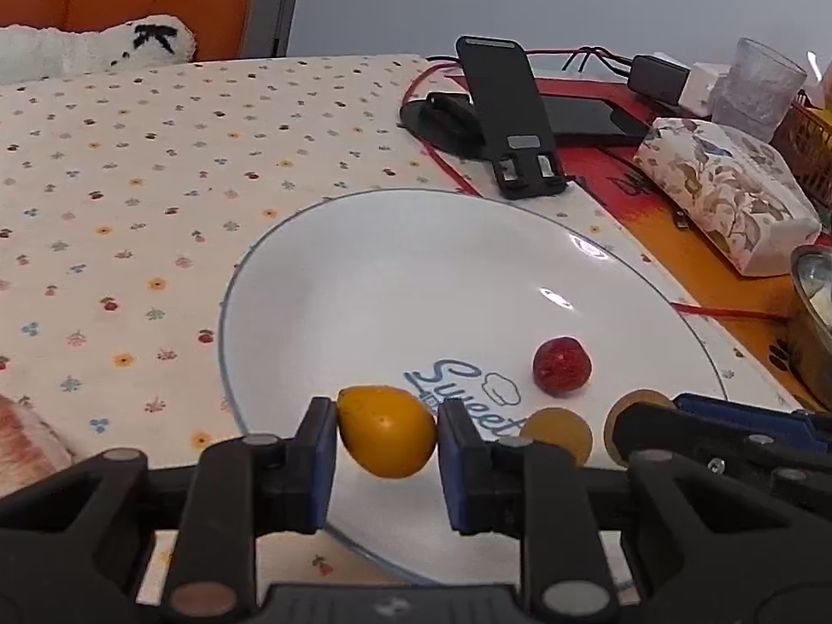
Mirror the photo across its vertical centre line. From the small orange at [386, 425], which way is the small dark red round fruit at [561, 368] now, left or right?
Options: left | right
left
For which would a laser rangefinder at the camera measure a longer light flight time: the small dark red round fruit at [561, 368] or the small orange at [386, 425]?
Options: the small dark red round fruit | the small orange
the small dark red round fruit
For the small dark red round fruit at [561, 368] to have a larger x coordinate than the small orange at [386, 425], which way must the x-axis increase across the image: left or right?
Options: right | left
right
